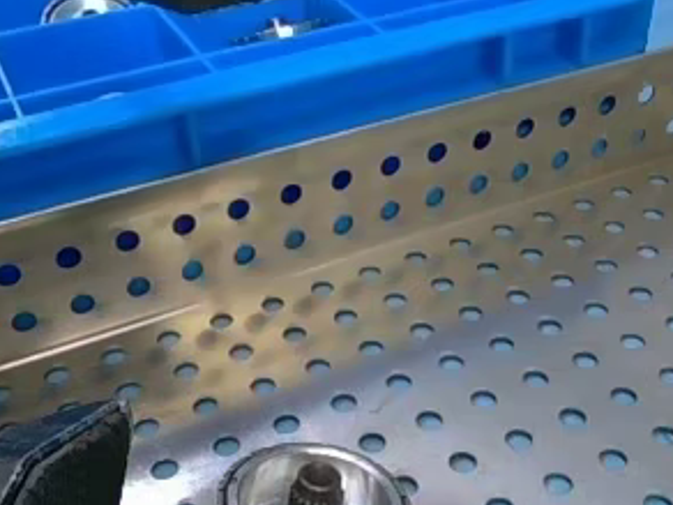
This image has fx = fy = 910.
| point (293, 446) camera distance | 16.9cm |
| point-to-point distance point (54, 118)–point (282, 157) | 5.7cm |
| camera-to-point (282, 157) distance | 23.6cm |
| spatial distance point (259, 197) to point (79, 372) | 6.4cm |
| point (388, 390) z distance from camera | 21.6cm |
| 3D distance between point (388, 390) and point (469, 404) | 2.0cm |
